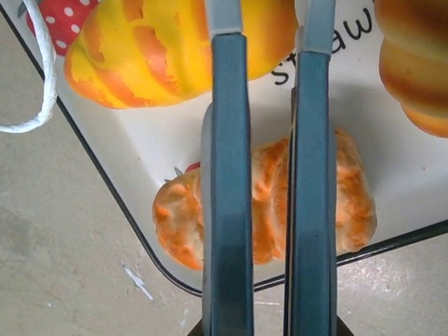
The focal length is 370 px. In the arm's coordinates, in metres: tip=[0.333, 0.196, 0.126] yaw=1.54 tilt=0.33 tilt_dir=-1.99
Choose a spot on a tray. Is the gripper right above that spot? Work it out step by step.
Tray: at (432, 182)
Going straight down, the gripper lands at: (270, 331)
Gap right in the image ~ 0.048 m
Gap up in the image ~ 0.011 m
Image right, in the arm's axes = (cos(yaw), sin(yaw)) = (cos(1.54), sin(1.54)) = (0.031, 1.000)
Image up, in the arm's axes = (-sin(yaw), cos(yaw)) = (-1.000, 0.031)
Move = gap right * image right + gap up * image up = 0.048 * (0.031, 1.000) + 0.011 * (-1.000, 0.031) = (-0.010, 0.048) m
Target = tip + move = (0.333, 0.196) + (-0.010, 0.048) = (0.323, 0.244) m
Length of the move = sqrt((-0.010)**2 + 0.048**2) = 0.049 m
Lined up (within 0.02 m)? 0.049 >= 0.02, so no
